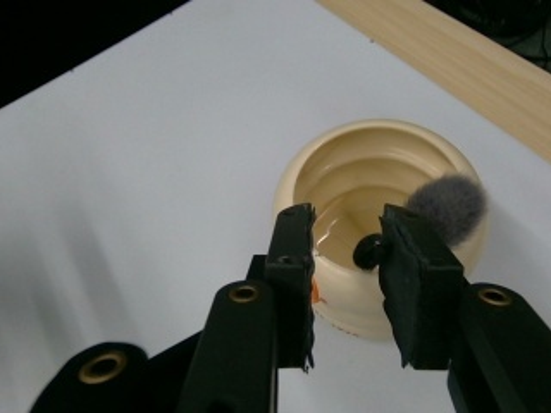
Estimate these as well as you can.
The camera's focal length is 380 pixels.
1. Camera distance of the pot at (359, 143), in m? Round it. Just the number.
0.20
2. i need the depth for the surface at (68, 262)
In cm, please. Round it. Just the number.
31
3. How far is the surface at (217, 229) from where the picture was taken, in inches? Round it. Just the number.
12
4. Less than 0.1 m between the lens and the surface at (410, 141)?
No.
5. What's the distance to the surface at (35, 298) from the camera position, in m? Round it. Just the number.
0.30
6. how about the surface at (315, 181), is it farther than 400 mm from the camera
No.
